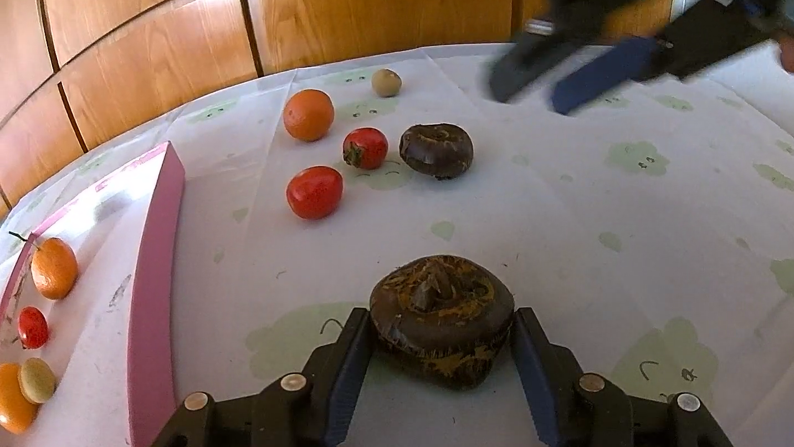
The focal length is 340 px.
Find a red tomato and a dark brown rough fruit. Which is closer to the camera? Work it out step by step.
Red tomato: pixel (315, 189), depth ≈ 15.8 cm
Dark brown rough fruit: pixel (441, 315), depth ≈ 10.0 cm
Comparison: 10.0 < 15.8
Closer to the camera: dark brown rough fruit
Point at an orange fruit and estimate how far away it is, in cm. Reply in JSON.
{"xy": [309, 115], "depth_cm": 21.8}
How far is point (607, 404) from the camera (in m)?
0.063
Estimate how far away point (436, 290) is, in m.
0.105
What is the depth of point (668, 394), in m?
0.092
